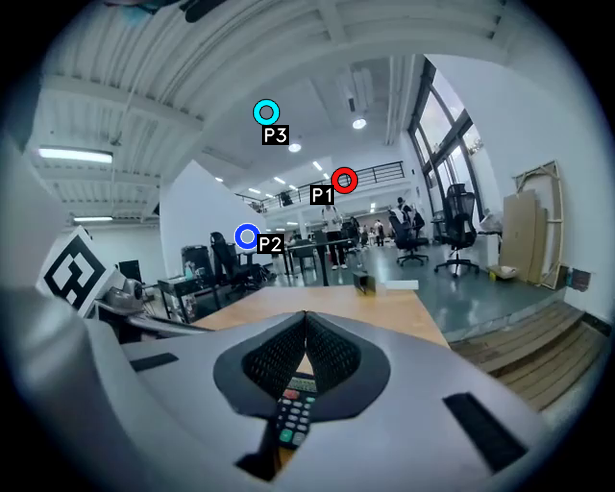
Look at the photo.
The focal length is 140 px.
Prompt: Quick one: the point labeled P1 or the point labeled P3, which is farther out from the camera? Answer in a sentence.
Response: Given the point labeled P3 and the point labeled P1, the farther one from the lens is the point labeled P1.

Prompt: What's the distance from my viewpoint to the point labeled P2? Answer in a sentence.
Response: The range from the camera to the point labeled P2 is 4.78 m.

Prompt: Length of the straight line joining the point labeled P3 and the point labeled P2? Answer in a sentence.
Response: The straight-line distance between the point labeled P3 and the point labeled P2 is 4.38 m.

